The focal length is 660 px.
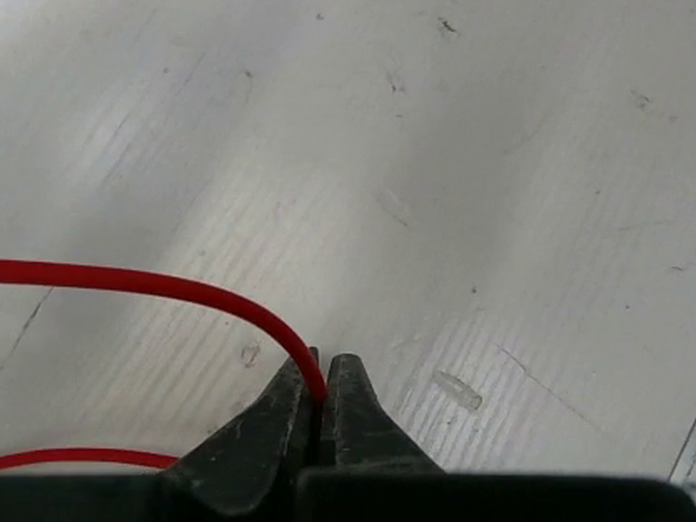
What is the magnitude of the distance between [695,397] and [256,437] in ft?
0.410

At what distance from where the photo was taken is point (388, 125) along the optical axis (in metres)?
0.171

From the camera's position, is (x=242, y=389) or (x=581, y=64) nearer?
(x=242, y=389)

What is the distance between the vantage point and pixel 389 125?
0.561 ft

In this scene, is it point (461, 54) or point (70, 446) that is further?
point (461, 54)

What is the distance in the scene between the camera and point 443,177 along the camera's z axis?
170 millimetres

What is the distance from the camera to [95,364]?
155 mm

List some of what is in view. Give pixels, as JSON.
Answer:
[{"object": "red cable", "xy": [80, 276]}]

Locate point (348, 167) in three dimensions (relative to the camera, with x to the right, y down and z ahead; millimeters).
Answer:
(0, -24, 168)

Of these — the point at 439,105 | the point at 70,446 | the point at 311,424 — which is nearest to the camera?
the point at 311,424

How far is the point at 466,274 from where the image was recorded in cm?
16.6

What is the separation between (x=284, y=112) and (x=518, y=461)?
10.5cm

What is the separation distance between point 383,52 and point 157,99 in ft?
0.194

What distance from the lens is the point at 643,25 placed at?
0.182 metres

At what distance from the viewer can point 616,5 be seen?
0.597 feet

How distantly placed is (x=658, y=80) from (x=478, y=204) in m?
0.062

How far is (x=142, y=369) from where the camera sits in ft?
0.511

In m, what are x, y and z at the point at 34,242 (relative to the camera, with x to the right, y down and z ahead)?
(-0.076, -0.004, 0.159)
